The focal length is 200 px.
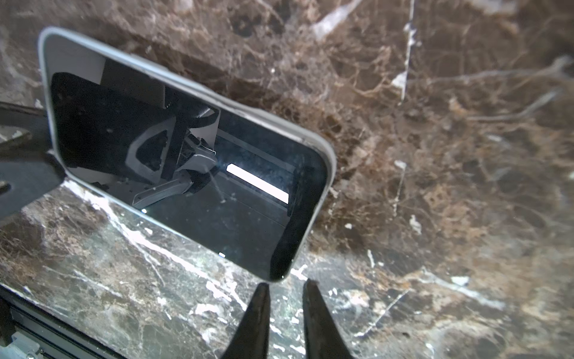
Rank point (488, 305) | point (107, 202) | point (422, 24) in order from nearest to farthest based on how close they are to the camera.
point (422, 24) < point (488, 305) < point (107, 202)

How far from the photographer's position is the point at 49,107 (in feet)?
0.340

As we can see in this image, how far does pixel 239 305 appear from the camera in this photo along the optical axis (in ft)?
0.450

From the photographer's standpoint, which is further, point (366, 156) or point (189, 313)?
point (189, 313)

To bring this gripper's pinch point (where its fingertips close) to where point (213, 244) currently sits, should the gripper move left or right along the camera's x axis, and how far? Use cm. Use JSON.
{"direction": "left", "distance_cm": 3.9}

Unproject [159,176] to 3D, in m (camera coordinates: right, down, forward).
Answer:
(-0.064, -0.001, 0.100)

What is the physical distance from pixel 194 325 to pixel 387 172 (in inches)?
6.78

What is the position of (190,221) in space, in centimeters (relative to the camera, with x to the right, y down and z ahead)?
(-5.1, 2.1, 10.6)

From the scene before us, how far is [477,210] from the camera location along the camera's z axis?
0.283 feet

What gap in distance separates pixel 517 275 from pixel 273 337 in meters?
0.139

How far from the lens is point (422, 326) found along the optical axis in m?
0.110

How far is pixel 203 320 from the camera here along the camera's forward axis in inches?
5.94

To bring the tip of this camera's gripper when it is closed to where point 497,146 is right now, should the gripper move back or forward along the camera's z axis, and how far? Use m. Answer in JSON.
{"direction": "back", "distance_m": 0.017}

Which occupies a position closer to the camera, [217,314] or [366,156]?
[366,156]

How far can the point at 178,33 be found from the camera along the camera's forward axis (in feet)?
0.296

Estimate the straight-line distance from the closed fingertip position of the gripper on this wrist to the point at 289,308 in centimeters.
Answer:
4.3

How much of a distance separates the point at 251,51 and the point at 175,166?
0.197 ft

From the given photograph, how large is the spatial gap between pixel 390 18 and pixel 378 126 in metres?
0.036

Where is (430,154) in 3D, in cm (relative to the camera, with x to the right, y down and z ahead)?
(6.0, -0.9, 8.3)

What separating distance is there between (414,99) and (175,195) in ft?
0.377

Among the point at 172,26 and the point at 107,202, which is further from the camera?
the point at 107,202

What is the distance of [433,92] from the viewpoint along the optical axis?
0.252 ft

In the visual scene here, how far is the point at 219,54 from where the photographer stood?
3.52 inches

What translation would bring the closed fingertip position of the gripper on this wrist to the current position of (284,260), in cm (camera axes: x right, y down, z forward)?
(0.0, -1.2, 0.7)

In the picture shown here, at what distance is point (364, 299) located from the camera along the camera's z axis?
0.113 metres

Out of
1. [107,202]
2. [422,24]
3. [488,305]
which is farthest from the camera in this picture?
[107,202]

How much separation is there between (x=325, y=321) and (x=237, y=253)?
5.6cm
